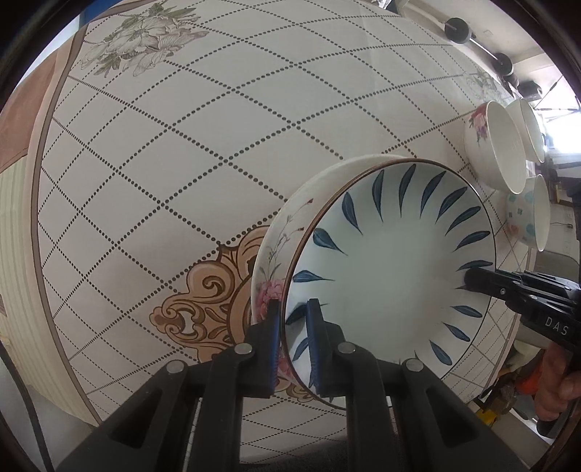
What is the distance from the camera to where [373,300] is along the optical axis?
15.0 cm

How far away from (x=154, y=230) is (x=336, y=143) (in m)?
0.167

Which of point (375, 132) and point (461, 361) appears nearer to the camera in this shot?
point (375, 132)

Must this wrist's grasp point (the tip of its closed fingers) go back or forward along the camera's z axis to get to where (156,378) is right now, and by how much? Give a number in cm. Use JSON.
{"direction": "back", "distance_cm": 7.4}

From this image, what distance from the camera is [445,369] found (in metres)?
0.135

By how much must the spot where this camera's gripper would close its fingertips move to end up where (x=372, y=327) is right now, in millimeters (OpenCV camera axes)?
(61, 26, 23)

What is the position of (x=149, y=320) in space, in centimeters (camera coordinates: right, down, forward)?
(-13.2, 6.7, 16.8)

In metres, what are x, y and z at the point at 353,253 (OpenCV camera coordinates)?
(0.039, 0.004, 0.138)

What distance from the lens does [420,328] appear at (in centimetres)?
15.8

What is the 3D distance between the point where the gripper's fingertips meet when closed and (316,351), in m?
0.054

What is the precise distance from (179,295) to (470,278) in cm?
24.6

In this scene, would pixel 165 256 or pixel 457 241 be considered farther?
pixel 165 256

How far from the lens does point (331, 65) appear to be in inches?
6.13

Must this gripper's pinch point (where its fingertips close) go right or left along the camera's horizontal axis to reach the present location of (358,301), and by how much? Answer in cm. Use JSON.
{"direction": "right", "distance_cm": 4.7}

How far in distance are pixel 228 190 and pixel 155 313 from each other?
0.418ft

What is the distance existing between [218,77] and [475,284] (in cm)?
28.3

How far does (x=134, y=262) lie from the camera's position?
0.159m

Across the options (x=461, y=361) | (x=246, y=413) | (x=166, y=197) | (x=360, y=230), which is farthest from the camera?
(x=461, y=361)

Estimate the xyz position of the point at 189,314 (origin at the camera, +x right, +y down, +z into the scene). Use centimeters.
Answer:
(-8.9, 5.8, 17.2)

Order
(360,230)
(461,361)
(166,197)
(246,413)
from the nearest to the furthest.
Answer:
(360,230)
(166,197)
(246,413)
(461,361)

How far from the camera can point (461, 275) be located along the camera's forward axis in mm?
144

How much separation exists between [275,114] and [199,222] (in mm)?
107

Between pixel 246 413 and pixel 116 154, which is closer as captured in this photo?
pixel 116 154

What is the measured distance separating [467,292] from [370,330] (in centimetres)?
9.4

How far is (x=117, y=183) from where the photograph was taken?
0.146 m

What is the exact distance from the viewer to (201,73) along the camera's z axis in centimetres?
14.1

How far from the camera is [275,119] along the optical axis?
0.159 metres
